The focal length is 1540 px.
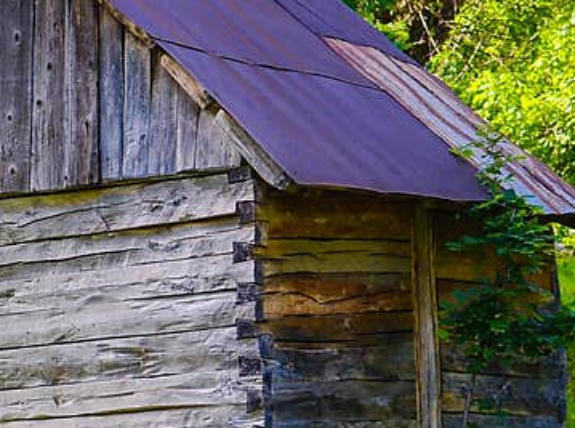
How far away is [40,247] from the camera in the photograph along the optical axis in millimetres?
11230

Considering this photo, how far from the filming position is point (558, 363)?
13081 millimetres

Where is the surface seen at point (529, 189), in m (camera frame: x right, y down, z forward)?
(1.93, -0.19, 12.33)

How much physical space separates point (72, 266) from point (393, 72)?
4077 mm

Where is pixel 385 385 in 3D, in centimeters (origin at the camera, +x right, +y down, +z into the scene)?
(72, 127, 1132)

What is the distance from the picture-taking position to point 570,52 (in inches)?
902

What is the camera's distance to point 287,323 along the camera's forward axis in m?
10.6

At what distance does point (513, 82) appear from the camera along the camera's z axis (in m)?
23.6

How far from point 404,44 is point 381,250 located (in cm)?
1386

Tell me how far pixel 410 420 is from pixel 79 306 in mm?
2647

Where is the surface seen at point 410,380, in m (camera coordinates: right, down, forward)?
(0.93, 1.26, 11.56)

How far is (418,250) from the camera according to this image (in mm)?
11780

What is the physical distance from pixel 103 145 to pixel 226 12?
6.78 ft

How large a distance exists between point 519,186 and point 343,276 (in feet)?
6.47

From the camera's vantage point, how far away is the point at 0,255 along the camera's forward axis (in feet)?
37.4

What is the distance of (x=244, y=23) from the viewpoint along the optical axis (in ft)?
40.8

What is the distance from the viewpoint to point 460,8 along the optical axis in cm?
2804

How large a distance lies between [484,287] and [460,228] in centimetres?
51

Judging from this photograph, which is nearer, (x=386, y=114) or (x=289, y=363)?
(x=289, y=363)

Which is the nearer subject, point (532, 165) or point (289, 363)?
point (289, 363)

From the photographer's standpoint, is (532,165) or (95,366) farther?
(532,165)
